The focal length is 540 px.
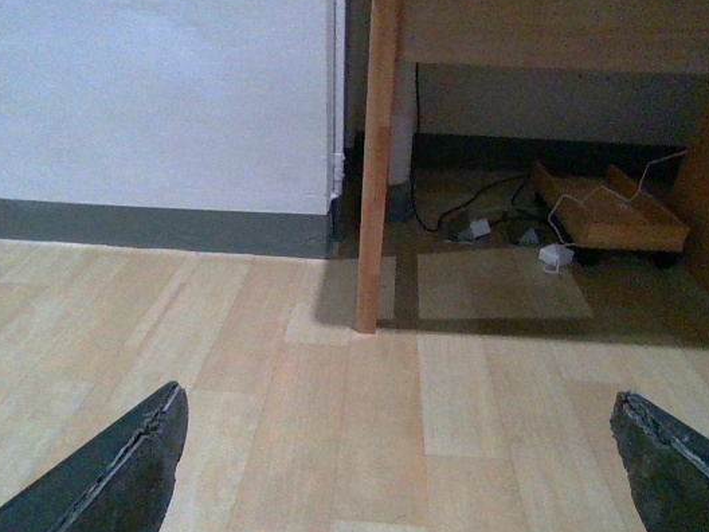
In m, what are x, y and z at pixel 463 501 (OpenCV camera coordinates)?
(0.142, 0.306, 0.680)

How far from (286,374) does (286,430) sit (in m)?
0.123

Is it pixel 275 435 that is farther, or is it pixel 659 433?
pixel 275 435

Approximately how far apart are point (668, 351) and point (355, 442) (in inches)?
24.65

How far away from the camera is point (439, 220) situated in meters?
1.432

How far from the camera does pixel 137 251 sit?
1214 millimetres

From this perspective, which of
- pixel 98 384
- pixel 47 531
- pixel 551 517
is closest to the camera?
pixel 47 531

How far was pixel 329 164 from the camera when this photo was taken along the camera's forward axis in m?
1.122

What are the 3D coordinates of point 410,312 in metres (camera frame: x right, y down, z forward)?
(0.110, 0.092, 1.059)

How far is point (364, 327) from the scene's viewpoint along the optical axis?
0.987 m

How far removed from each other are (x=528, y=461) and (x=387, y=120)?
541 millimetres

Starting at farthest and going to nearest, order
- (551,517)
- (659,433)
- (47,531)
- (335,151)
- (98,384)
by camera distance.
(335,151) → (98,384) → (551,517) → (659,433) → (47,531)

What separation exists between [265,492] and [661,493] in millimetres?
675

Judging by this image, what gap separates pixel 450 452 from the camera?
755 millimetres

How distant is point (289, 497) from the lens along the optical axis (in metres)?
0.680

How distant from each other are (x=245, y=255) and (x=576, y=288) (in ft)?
2.411

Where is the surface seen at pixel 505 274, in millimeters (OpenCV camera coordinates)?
(339, 20, 1206)

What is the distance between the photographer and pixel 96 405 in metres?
0.806

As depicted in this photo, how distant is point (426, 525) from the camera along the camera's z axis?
25.41 inches

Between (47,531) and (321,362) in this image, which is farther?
(321,362)

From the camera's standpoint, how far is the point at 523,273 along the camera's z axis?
47.87 inches

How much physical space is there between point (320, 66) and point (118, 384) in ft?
2.176

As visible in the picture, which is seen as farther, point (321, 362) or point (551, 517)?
point (321, 362)
